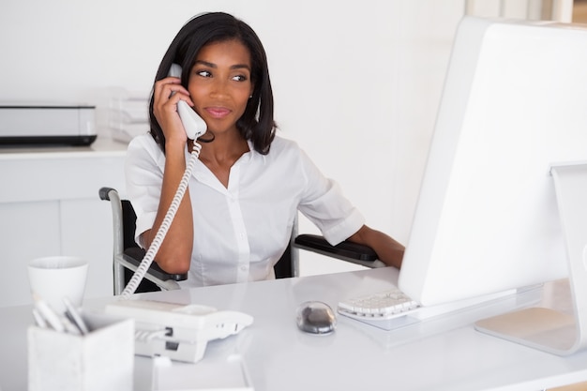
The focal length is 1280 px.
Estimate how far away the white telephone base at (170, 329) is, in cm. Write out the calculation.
Edge pixels: (104, 308), (252, 322)
Actual size across the view ≈ 23.7 cm
Apparent size = √((252 - 104)² + (322 - 308)²) = 149 px
Distance from the camera = focal length × actual size / apparent size = 1280 × 23.7 / 149 = 203.6 cm
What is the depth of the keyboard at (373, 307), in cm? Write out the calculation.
Edge pixels: (344, 315), (416, 302)
Actual size across the view ≈ 13.1 cm
Apparent size = √((416 - 344)² + (315 - 302)²) = 73 px
Distance from the camera = focal length × actual size / apparent size = 1280 × 13.1 / 73 = 229.7 cm
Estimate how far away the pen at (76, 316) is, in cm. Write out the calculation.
Edge pixels: (63, 302), (88, 332)
Actual size across the view ≈ 5.4 cm
Apparent size = √((88 - 63)² + (332 - 302)²) = 39 px
Distance from the camera = focal length × actual size / apparent size = 1280 × 5.4 / 39 = 177.2 cm
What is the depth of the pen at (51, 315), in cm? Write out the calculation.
Edge pixels: (36, 300), (63, 331)
Actual size across the view ≈ 5.6 cm
Apparent size = √((63 - 36)² + (331 - 300)²) = 41 px
Distance from the camera = focal length × actual size / apparent size = 1280 × 5.6 / 41 = 174.8 cm
